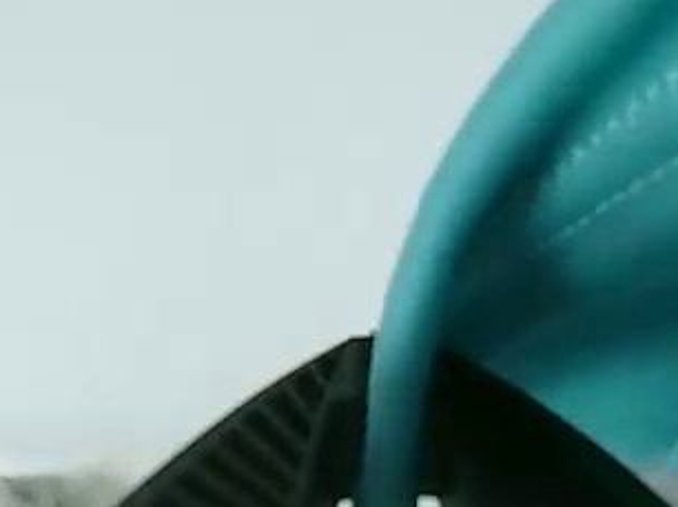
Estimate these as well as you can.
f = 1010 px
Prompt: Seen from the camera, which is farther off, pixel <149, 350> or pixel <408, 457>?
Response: pixel <149, 350>

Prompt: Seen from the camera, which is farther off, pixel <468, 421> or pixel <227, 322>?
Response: pixel <227, 322>

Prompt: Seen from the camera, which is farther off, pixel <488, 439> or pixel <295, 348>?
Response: pixel <295, 348>

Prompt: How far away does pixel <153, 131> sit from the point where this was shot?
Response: 40.5 centimetres

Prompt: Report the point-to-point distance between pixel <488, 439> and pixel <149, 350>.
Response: 34.0 centimetres

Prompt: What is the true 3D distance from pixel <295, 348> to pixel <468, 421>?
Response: 33.2 centimetres

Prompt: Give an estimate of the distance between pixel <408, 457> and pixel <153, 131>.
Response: 29.9 centimetres

